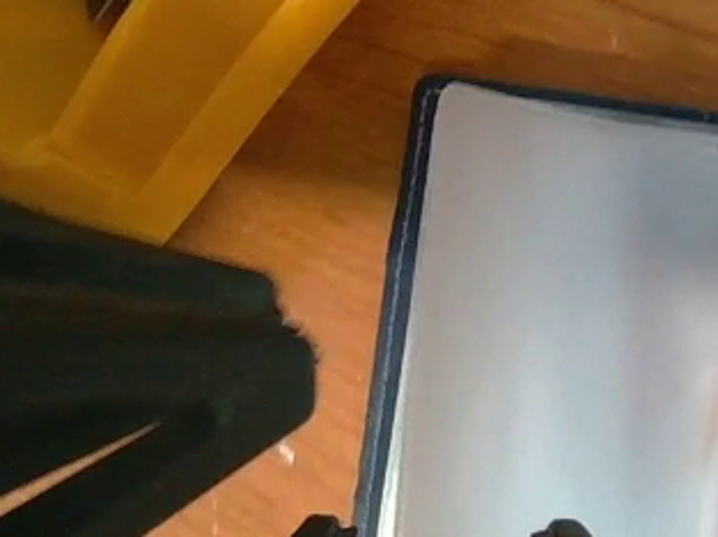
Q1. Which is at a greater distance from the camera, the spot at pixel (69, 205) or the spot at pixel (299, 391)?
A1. spot at pixel (69, 205)

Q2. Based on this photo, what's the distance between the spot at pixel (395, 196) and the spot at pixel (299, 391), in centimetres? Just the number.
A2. 5.7

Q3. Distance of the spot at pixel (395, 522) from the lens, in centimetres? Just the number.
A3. 18.3

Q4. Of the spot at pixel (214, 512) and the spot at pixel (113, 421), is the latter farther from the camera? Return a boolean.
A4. False

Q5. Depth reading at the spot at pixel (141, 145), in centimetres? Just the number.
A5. 16.3

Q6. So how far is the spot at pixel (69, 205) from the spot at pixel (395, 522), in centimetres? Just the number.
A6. 8.8

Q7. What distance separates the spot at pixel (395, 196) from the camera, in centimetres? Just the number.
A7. 17.7

